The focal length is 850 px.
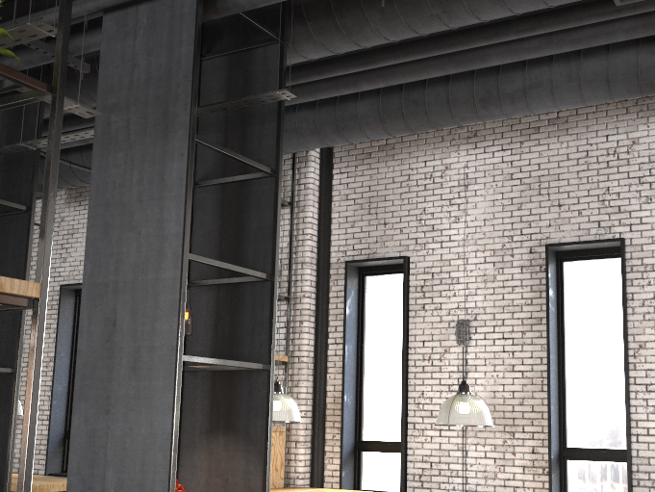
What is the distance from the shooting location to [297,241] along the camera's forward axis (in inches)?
400

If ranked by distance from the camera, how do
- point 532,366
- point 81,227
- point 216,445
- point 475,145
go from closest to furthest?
point 216,445 → point 532,366 → point 475,145 → point 81,227

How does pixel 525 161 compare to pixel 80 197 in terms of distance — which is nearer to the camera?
pixel 525 161

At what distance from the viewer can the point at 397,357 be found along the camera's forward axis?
9.83m

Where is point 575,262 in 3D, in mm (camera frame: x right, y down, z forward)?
(2633, 173, 8930)

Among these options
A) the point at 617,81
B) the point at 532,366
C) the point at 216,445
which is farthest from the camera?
the point at 532,366

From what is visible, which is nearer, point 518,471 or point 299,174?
point 518,471

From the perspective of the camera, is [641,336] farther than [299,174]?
No

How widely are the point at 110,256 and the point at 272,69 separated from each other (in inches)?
75.1

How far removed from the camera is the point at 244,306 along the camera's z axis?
20.2 ft

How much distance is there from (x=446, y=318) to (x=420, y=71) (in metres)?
2.97

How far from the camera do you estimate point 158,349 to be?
5.17 meters

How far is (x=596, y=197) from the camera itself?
28.3 ft

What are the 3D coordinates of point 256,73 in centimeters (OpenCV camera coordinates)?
(-53, -129, 649)

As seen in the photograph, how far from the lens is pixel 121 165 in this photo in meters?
5.63

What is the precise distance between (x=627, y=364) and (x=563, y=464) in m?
1.27

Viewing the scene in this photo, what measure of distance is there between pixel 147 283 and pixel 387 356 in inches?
199

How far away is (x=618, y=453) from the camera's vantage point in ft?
27.1

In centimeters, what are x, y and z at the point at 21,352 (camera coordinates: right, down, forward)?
(-257, 90, 728)

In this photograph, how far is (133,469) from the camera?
16.7 ft

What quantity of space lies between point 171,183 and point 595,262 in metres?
5.15

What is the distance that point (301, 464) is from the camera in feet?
31.4

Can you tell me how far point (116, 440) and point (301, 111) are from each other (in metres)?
4.44
